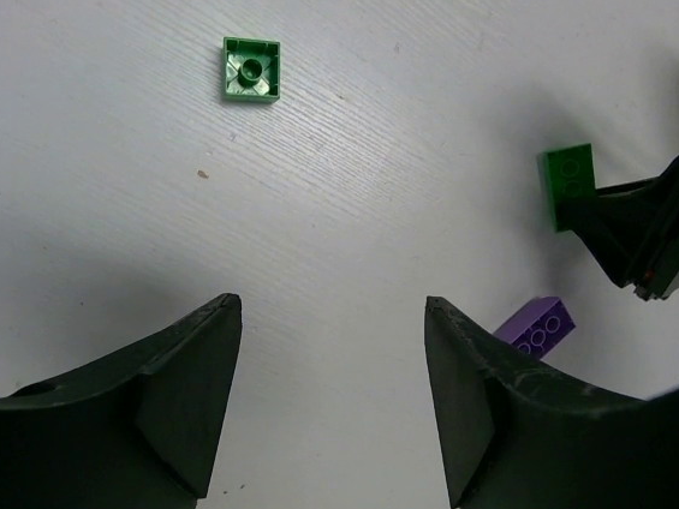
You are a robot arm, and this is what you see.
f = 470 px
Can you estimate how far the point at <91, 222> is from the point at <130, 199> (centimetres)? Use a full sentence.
The segment joining the point at <130, 199> and the point at <91, 222> has a length of 2.5 centimetres.
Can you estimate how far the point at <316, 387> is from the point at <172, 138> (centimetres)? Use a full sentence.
The segment joining the point at <172, 138> and the point at <316, 387> has a length of 19.0 centimetres.
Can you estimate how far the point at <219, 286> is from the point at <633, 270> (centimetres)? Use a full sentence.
The segment joining the point at <633, 270> and the point at <219, 286> has a length of 26.4 centimetres.
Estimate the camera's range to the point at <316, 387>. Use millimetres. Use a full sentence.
The point at <316, 387> appears at a camera distance of 333 millimetres.
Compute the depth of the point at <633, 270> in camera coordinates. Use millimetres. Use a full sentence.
From the viewpoint of this photo, the point at <633, 270> is 294 millimetres away.
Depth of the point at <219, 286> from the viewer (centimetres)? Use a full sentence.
The z-distance from the camera to the point at <219, 286> is 30.3 centimetres.
